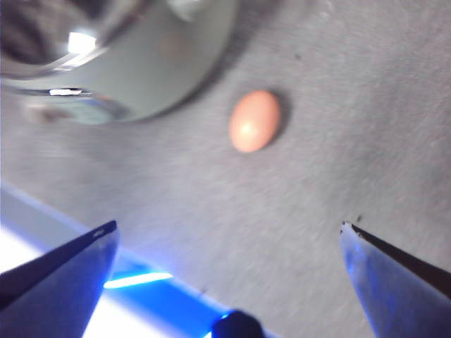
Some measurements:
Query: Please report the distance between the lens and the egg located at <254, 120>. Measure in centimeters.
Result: Roughly 28.9 cm
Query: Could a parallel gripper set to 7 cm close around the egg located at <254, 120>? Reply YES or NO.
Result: YES
